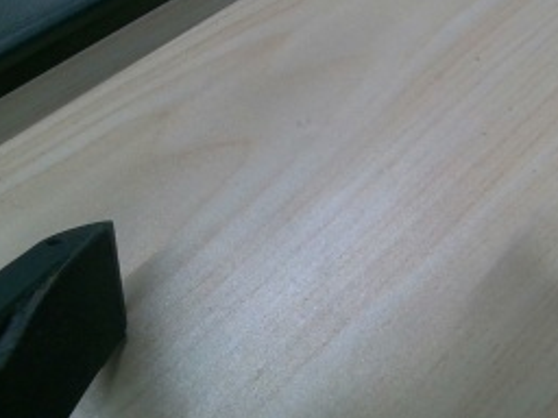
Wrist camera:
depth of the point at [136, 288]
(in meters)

0.116

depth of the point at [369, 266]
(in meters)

0.124

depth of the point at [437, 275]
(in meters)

0.121

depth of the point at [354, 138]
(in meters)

0.143

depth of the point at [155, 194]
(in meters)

0.133

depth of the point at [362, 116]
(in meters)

0.146

